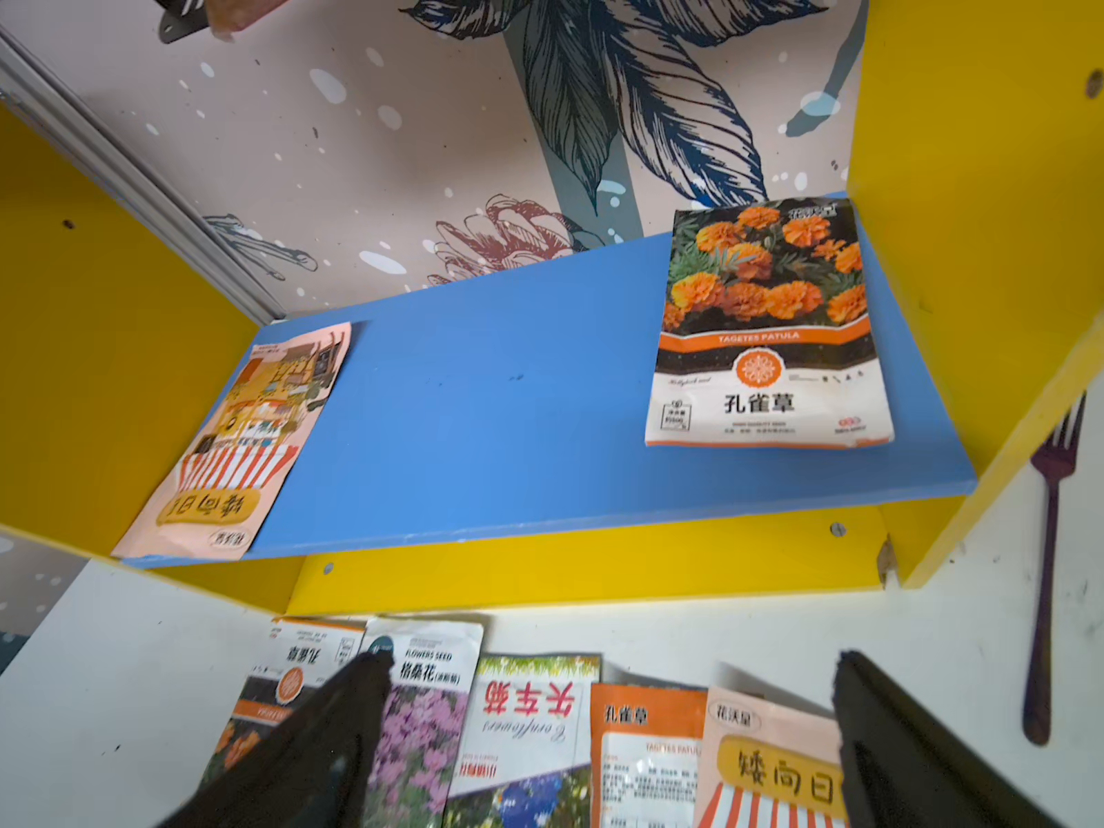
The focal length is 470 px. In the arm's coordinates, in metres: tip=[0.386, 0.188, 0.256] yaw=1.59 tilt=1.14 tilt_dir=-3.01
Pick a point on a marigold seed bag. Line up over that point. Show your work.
Marigold seed bag: at (770, 323)
Going straight down, the gripper lands at: (702, 755)
Offset right in the image: about 0.070 m
Offset up in the image: about 0.174 m
Image right, in the arm's axes = (cos(yaw), sin(yaw)) = (cos(1.59), sin(1.59)) = (-0.019, 1.000)
Image up, in the arm's axes = (-sin(yaw), cos(yaw)) = (-1.000, -0.019)
Move = offset right * image right + offset up * image up = 0.070 * (-0.019, 1.000) + 0.174 * (-1.000, -0.019) = (-0.175, 0.067) m
Goal = tip + move = (0.386, 0.188) + (-0.175, 0.067) = (0.211, 0.255) m
Distance to move = sqrt((-0.175)^2 + 0.067^2) = 0.187 m
Already lined up (within 0.02 m)? 0.187 >= 0.02, so no
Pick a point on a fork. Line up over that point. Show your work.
Fork: at (1047, 573)
Going straight down, the gripper lands at: (702, 755)
Offset right in the image: about 0.217 m
Offset up in the image: about 0.084 m
Image right, in the arm's axes = (cos(yaw), sin(yaw)) = (cos(1.59), sin(1.59)) = (-0.019, 1.000)
Image up, in the arm's axes = (-sin(yaw), cos(yaw)) = (-1.000, -0.019)
Move = offset right * image right + offset up * image up = 0.217 * (-0.019, 1.000) + 0.084 * (-1.000, -0.019) = (-0.088, 0.215) m
Goal = tip + move = (0.386, 0.188) + (-0.088, 0.215) = (0.298, 0.403) m
Distance to move = sqrt((-0.088)^2 + 0.215^2) = 0.232 m
Already lined up (within 0.02 m)? 0.232 >= 0.02, so no
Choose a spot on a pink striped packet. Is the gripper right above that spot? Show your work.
Pink striped packet: at (239, 445)
Going straight down, the gripper lands at: (702, 755)
Offset right in the image: about -0.287 m
Offset up in the image: about 0.159 m
Image right, in the arm's axes = (cos(yaw), sin(yaw)) = (cos(1.59), sin(1.59)) = (-0.019, 1.000)
Image up, in the arm's axes = (-sin(yaw), cos(yaw)) = (-1.000, -0.019)
Move = offset right * image right + offset up * image up = -0.287 * (-0.019, 1.000) + 0.159 * (-1.000, -0.019) = (-0.154, -0.290) m
Goal = tip + move = (0.386, 0.188) + (-0.154, -0.290) = (0.232, -0.102) m
Distance to move = sqrt((-0.154)^2 + (-0.290)^2) = 0.328 m
Lined up (within 0.02 m)? 0.328 >= 0.02, so no
